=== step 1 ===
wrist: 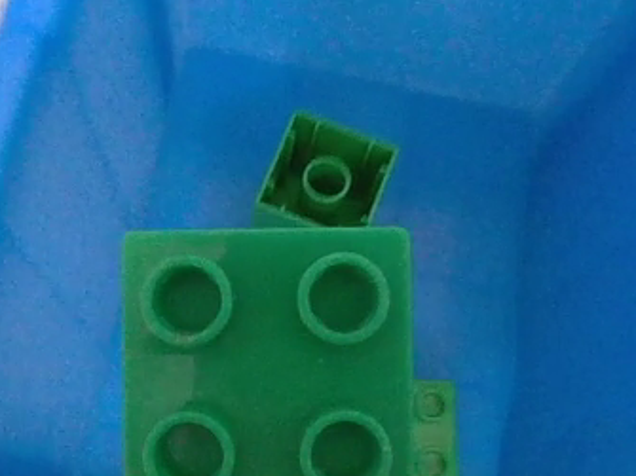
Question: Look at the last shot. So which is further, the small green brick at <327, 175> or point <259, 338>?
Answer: The small green brick at <327, 175>

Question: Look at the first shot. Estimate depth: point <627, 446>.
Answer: About 6.5 in

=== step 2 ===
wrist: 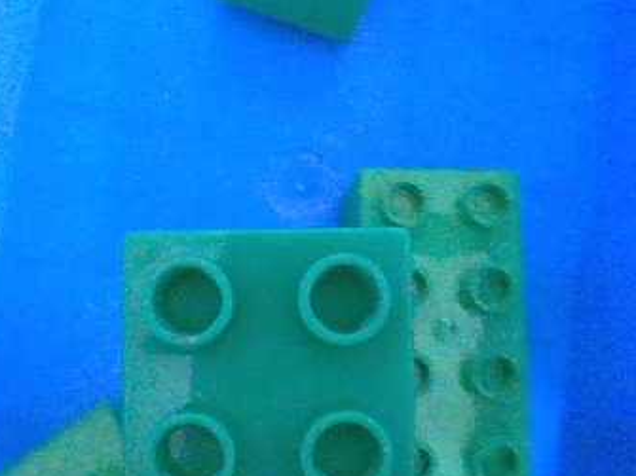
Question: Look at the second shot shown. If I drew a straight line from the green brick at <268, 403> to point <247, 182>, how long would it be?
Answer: About 3.6 in

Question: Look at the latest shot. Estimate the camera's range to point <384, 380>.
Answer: About 3.0 in

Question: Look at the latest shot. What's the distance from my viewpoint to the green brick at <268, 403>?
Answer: About 3.0 in

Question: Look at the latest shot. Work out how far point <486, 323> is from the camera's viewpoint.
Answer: About 5.5 in

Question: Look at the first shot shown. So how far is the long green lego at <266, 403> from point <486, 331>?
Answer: About 6.9 in

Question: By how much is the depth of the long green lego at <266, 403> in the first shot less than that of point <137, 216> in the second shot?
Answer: 3.2 in

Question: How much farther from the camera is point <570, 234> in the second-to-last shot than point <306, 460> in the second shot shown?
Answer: 5.8 in

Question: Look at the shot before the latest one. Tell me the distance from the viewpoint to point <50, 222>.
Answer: About 6.1 in

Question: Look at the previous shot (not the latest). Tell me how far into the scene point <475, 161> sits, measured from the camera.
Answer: About 10.1 in

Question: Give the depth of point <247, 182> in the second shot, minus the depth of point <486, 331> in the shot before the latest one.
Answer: -3.1 in

